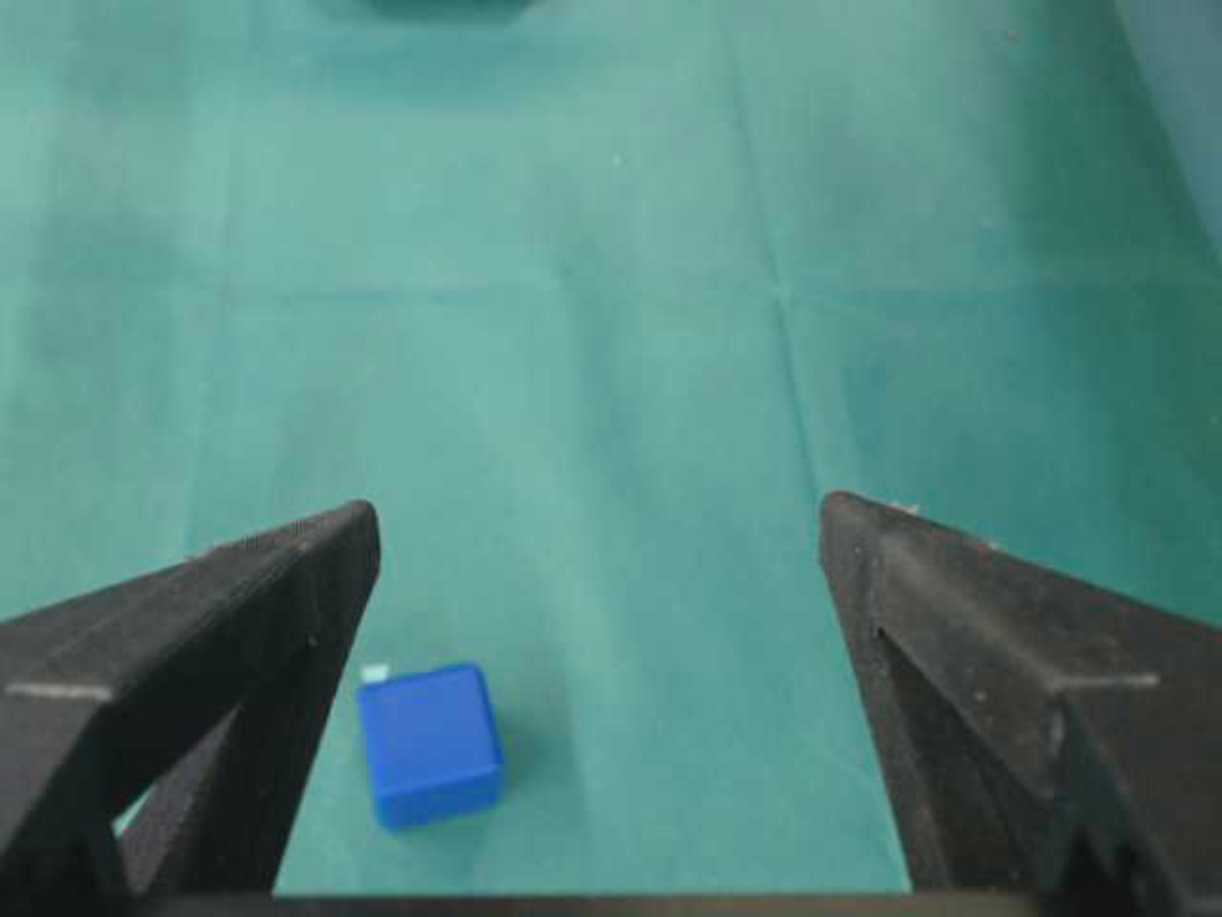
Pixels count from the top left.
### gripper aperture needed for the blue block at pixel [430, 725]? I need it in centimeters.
about 3.9 centimeters

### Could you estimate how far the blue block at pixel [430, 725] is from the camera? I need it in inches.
about 14.7 inches

